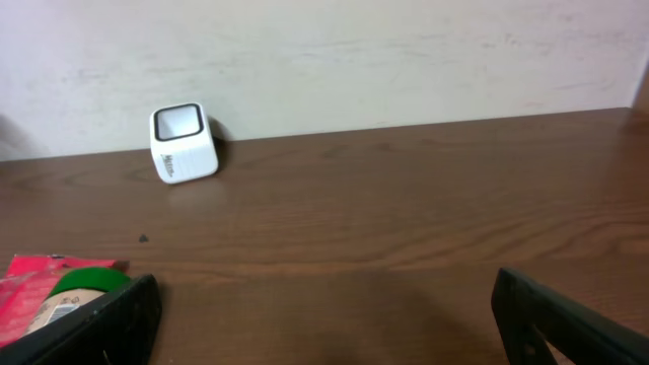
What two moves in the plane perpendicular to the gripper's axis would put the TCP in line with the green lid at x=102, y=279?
left: 16.9cm, down: 10.2cm
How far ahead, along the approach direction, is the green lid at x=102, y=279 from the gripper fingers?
12.4cm
